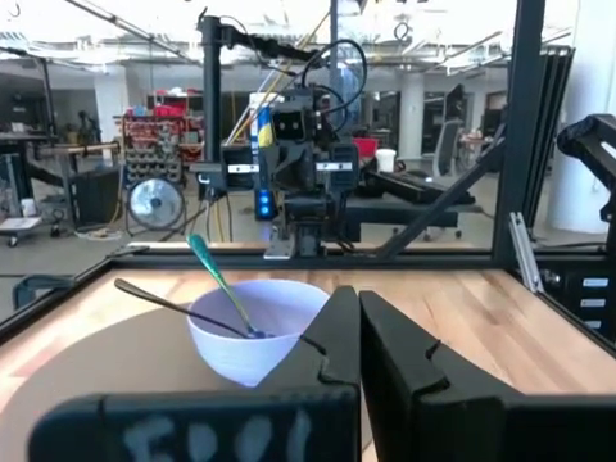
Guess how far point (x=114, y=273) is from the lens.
23.6 inches.
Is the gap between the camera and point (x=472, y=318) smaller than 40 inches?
Yes.
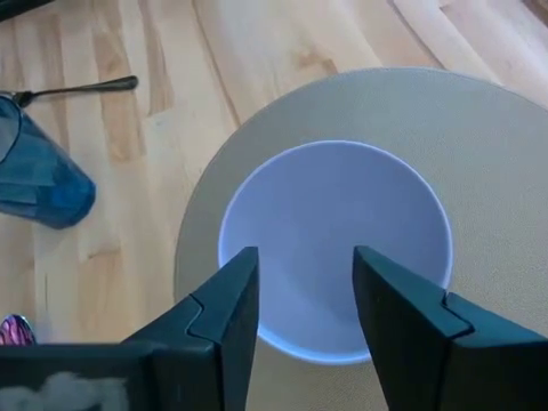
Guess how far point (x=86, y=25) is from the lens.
19.9 inches.
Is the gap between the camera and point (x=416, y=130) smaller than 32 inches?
Yes.
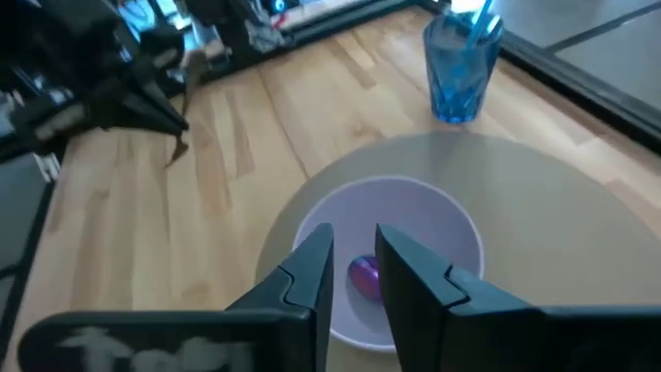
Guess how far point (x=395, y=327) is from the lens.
3.7 inches.
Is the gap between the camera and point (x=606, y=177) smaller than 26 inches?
Yes.
